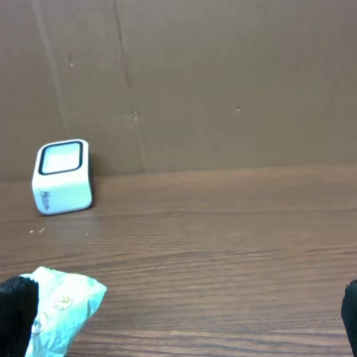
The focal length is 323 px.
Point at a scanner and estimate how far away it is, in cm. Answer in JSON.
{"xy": [62, 177], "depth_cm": 51.4}
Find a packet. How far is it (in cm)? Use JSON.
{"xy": [59, 303], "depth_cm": 19.7}
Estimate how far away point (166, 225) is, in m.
0.471
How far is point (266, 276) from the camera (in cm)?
35.7
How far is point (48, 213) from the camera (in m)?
0.522
